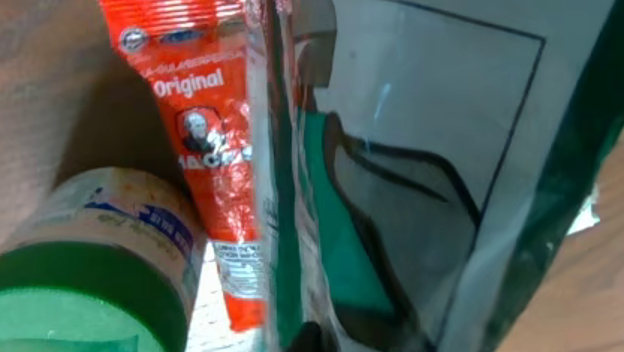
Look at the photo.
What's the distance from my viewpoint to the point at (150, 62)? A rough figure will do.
17 centimetres
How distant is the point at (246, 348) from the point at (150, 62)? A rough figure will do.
15 centimetres
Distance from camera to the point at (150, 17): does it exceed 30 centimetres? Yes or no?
no
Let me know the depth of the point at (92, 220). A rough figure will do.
16 centimetres
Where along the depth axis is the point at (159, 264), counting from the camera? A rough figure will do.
16 centimetres
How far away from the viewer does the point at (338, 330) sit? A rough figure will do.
7 centimetres
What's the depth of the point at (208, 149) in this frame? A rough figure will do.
18 centimetres
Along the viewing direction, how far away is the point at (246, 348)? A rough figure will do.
25 centimetres
